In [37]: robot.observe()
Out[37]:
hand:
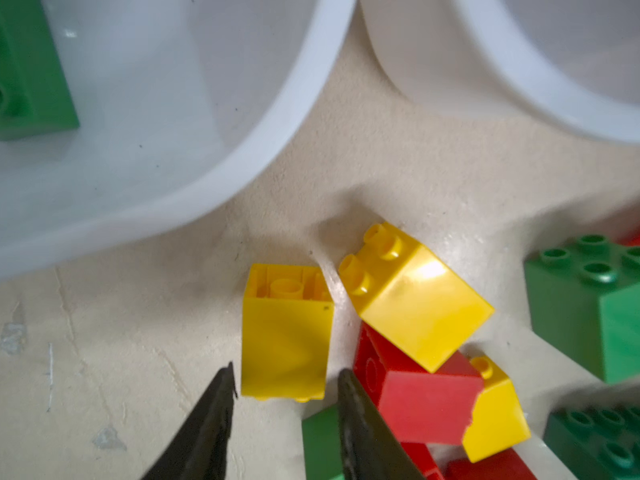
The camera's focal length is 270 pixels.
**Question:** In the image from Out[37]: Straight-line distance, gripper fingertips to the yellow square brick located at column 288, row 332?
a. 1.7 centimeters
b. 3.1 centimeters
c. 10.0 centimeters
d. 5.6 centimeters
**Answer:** a

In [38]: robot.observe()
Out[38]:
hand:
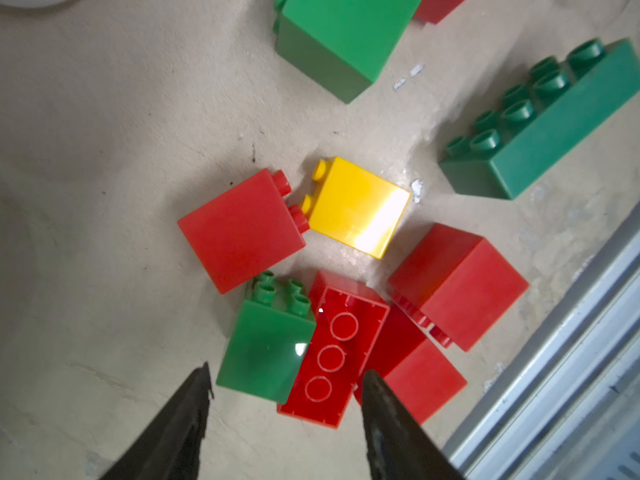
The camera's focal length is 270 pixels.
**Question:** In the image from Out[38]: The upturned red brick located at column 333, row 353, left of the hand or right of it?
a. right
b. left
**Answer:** a

